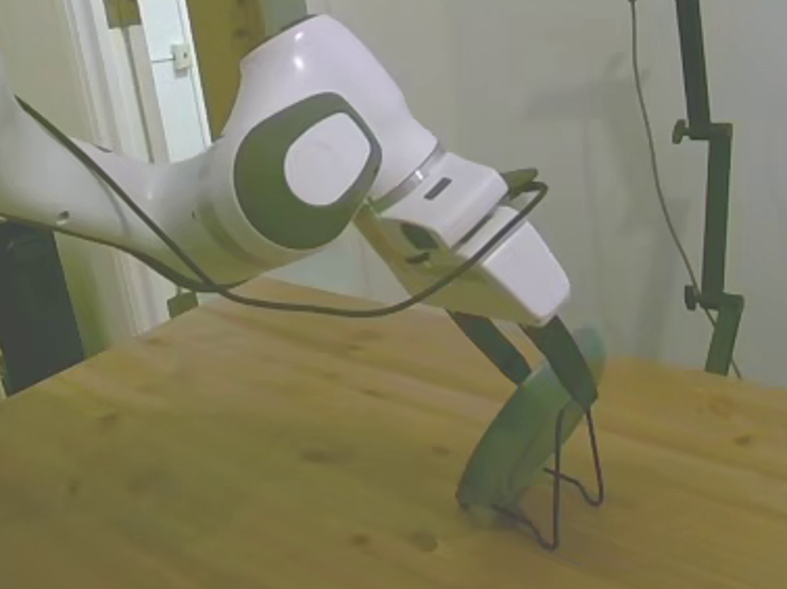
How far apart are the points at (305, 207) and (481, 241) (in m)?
0.120
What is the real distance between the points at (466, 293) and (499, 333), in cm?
9.8
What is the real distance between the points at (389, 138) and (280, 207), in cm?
11.0
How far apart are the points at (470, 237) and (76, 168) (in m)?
0.260
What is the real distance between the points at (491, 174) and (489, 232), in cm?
4.0
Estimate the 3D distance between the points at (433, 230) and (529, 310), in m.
0.081
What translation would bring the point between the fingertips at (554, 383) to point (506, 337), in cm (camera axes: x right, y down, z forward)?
-3.3, -3.1, 3.1
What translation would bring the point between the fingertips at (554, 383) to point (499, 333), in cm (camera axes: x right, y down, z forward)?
-3.9, -3.5, 2.9
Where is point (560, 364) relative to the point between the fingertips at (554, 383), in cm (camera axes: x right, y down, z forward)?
-0.8, -2.8, -6.1
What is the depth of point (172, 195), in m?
0.557
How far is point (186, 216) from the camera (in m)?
0.536
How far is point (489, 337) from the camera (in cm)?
67.7
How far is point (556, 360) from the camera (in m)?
0.589
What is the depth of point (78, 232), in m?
0.539
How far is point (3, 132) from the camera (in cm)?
44.8
